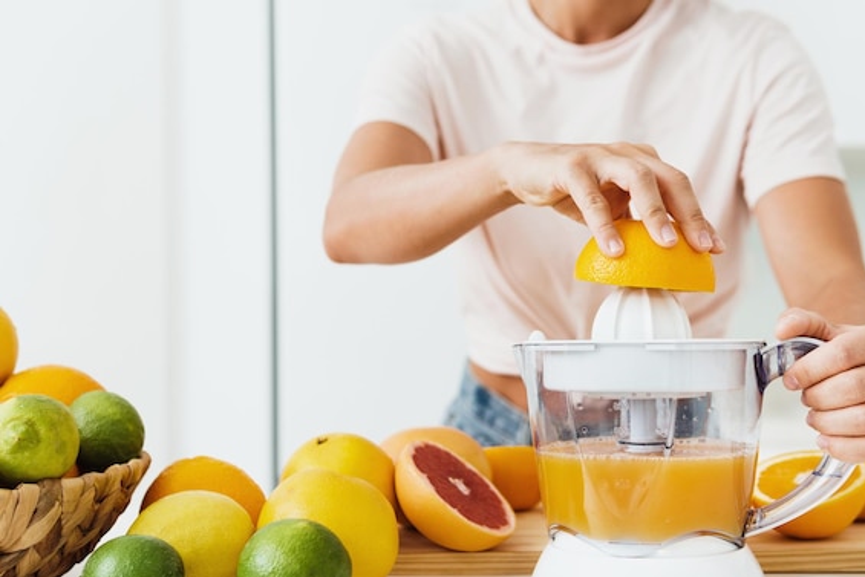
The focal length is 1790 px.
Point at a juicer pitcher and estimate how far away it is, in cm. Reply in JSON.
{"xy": [656, 461], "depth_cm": 101.5}
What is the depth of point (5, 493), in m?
0.955
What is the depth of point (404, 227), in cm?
141.8
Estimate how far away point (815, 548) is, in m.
1.131
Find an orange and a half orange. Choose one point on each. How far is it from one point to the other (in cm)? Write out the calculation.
Orange: pixel (646, 262), depth: about 102.8 cm
Half orange: pixel (822, 513), depth: about 114.4 cm
Offset across the image: about 20.0 cm
Depth offset = 114.4 - 102.8 = 11.6 cm
Distance = sqrt(offset across the image^2 + depth offset^2) = sqrt(20.0^2 + 11.6^2) = 23.1 cm
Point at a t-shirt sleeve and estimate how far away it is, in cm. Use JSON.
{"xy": [787, 120], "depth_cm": 159.4}
